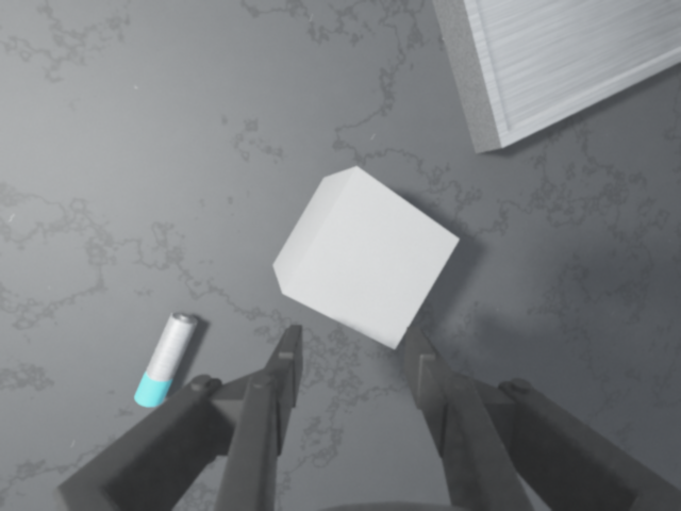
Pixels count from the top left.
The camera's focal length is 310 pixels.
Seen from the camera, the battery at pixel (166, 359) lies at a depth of 17cm.
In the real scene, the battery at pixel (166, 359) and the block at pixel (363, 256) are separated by 12cm, point to point.
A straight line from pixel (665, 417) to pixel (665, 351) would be 8cm long.
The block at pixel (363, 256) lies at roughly 14cm from the camera.
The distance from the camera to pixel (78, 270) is 16cm.
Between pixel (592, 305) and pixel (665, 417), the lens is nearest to pixel (592, 305).
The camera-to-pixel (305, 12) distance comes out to 17cm.
